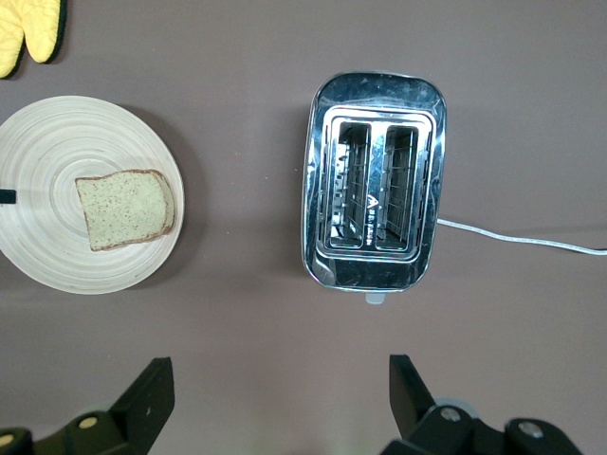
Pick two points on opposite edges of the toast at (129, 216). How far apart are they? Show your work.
True span ≈ 11.1 cm
Edge pixels: (120, 172), (135, 242)
Span in pixels = sqrt((135 - 120)^2 + (242 - 172)^2) = 72 px
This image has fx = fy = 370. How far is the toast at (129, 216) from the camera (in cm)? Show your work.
Depth = focal length * true span / span in pixels = 370 * 11.1 / 72 = 57.0 cm
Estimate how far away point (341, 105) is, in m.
0.396
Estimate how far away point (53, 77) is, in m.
0.569
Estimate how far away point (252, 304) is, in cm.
62.6
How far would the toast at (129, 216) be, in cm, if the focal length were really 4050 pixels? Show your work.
Depth = focal length * true span / span in pixels = 4050 * 11.1 / 72 = 624.4 cm
